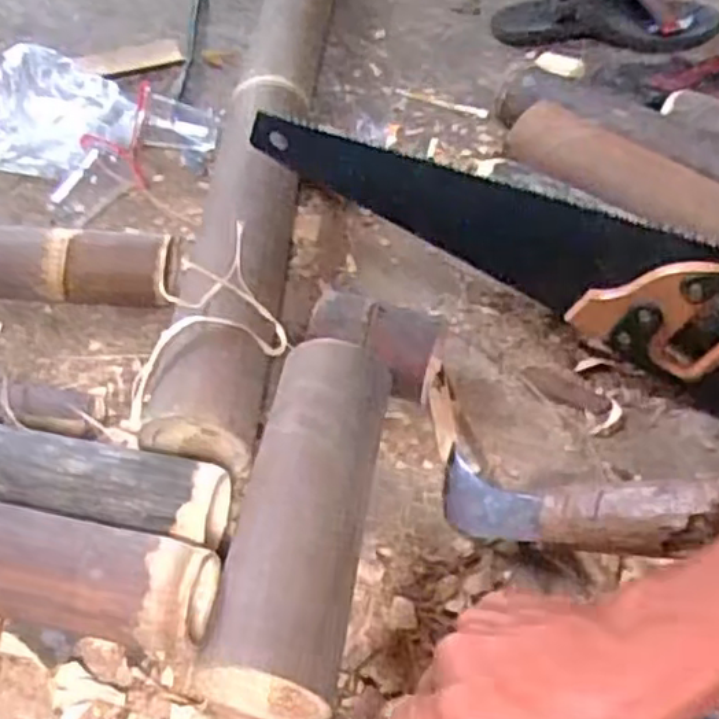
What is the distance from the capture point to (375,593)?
0.588 meters

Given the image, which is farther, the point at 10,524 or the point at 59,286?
the point at 59,286

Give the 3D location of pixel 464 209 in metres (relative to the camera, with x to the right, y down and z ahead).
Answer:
(0.086, -0.125, 0.718)

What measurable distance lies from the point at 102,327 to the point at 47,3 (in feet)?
1.922

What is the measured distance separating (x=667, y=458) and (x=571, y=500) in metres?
0.130

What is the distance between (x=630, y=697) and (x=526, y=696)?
0.136ft

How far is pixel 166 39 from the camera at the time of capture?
1.009 metres

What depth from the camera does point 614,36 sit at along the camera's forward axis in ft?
3.427

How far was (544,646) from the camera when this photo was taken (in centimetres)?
39.3

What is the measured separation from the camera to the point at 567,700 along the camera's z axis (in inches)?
15.10

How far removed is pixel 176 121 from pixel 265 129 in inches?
7.20

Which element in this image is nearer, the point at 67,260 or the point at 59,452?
the point at 59,452

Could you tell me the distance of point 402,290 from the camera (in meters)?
0.784

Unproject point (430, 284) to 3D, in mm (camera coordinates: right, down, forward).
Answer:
(63, -68, 789)

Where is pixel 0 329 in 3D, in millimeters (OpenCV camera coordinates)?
(-312, -25, 729)

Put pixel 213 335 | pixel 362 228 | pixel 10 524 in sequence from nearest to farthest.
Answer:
pixel 10 524
pixel 213 335
pixel 362 228

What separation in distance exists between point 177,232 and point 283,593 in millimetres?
432

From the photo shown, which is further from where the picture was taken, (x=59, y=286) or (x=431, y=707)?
(x=59, y=286)

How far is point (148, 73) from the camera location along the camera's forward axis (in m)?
0.970

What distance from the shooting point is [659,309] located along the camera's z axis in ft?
2.242

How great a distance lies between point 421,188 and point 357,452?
256 millimetres

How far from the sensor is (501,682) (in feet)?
1.277

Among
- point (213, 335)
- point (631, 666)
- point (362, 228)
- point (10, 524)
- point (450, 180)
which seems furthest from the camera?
point (362, 228)
